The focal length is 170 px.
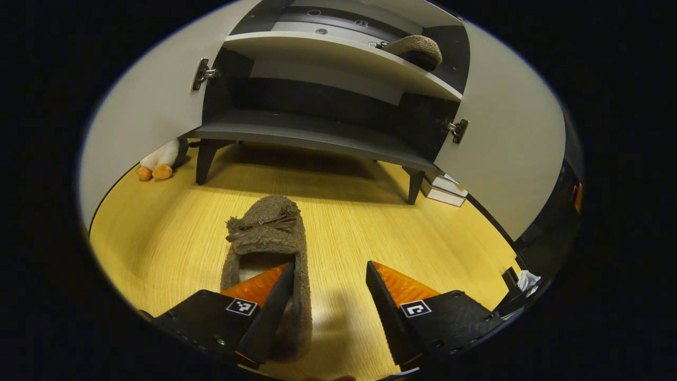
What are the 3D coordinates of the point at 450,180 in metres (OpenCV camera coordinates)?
(0.317, -0.036, 0.393)

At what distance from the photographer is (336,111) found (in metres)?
0.432

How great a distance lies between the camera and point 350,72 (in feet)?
1.079

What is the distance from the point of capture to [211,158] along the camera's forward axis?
23.2cm

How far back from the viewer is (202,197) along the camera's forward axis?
0.722 feet

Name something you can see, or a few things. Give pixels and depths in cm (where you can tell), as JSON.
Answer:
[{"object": "fuzzy brown slipper", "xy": [264, 238]}, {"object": "shoe cabinet", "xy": [317, 133], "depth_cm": 25.3}]

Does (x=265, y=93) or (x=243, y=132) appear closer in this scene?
(x=243, y=132)

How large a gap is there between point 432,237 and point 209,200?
414 millimetres

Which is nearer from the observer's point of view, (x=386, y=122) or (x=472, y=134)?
(x=472, y=134)

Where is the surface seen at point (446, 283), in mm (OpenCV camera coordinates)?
(178, 169, 191)

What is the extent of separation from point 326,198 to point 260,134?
0.557 ft

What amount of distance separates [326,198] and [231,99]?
0.369 meters

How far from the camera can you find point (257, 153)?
380 millimetres

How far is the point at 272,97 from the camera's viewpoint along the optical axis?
363 mm

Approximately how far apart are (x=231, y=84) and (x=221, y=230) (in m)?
0.370

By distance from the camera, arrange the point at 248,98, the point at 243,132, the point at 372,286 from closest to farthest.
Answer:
the point at 372,286, the point at 243,132, the point at 248,98

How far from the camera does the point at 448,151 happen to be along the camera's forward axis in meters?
0.266

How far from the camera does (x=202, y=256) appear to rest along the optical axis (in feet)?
0.473
